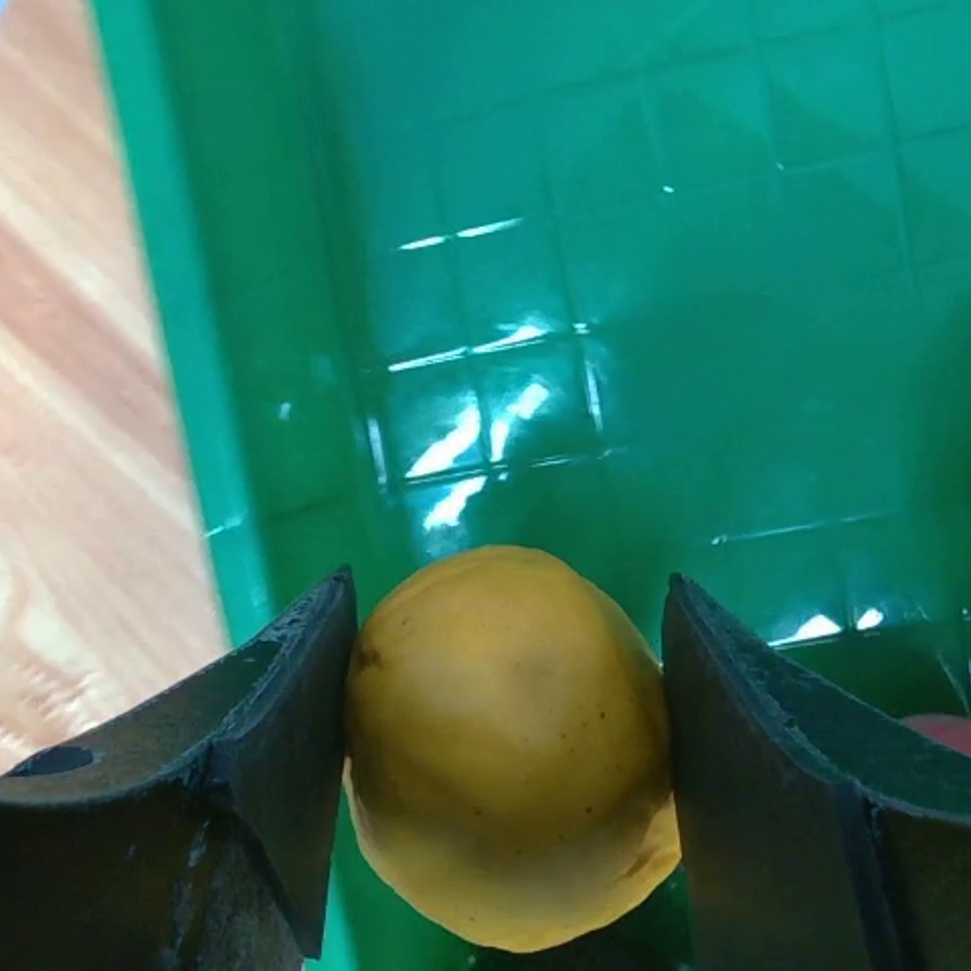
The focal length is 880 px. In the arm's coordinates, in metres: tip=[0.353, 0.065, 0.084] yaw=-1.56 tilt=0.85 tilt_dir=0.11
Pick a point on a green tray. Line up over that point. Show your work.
Green tray: at (648, 282)
Going straight down, the gripper lands at: (515, 596)
Gap right in the image ≈ 0.024 m
Gap up in the image ≈ 0.065 m
Image right, in the arm's axes = (cos(yaw), sin(yaw)) = (cos(-1.56), sin(-1.56)) = (0.011, -1.000)
Image up, in the arm's axes = (-sin(yaw), cos(yaw)) = (1.000, 0.011)
Move = gap right × image right + gap up × image up = 0.024 × (0.011, -1.000) + 0.065 × (1.000, 0.011) = (0.065, -0.023) m
New position = tip + move = (0.353, 0.065) + (0.065, -0.023) = (0.418, 0.042) m
Distance to move = √(0.065² + (-0.023)²) = 0.069 m
Lined up before the move (within 0.02 m)? 0.069 ≥ 0.02, so no
